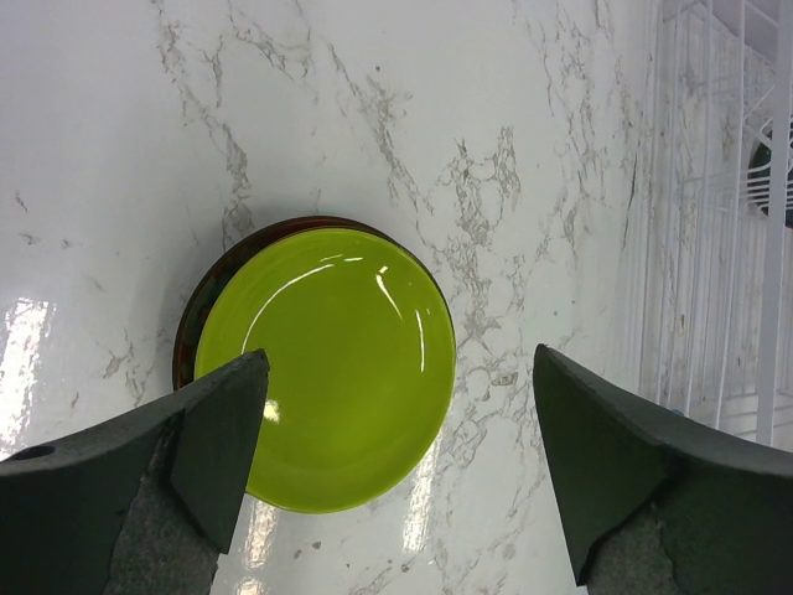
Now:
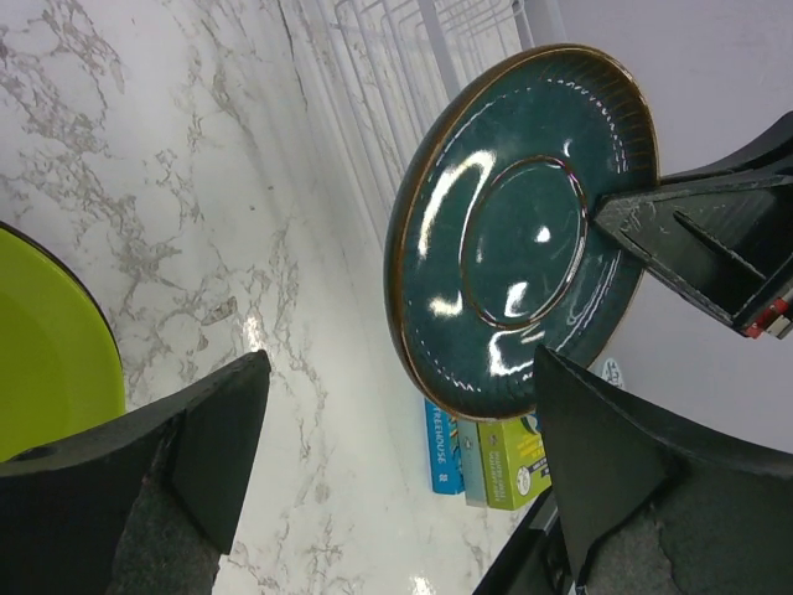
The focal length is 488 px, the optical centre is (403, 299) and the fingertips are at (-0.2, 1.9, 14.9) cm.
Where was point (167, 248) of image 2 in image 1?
[494, 322]
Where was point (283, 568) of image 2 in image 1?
[461, 590]
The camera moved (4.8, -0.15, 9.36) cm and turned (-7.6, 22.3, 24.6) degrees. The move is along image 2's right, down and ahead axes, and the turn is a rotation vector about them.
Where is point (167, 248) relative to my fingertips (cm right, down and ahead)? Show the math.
In image 1: (494, 322)
Lens distortion: small
With the camera's turn undone = (494, 322) rotated by (7.6, -22.3, -24.6) degrees = (294, 259)
Disparity in x = 294 - 167 = 127 px
Pixels from centre = 294 - 403 = -109 px
Depth = (focal length · move right - pixels from centre · move ahead) / disparity = (488 · 4.8 - (-109) · 9.36) / 127 = (2342.4 - (-1020.24)) / 127 = 3362.64 / 127 = 26.5 cm
Right of the camera = (x - centre x) · depth / focal length = (167 - 403) · 26.5 / 488 = -12.8 cm
Down from the camera = (y - centre y) · depth / focal length = (248 - 299) · 26.5 / 488 = -2.8 cm
Offset = (right, down, depth) - fingertips = (-12.8, -2.8, 26.5) - (-0.2, 1.9, 14.9) = (-12.6, -4.7, 11.6) cm
Would the fingertips close on that exact spot? no
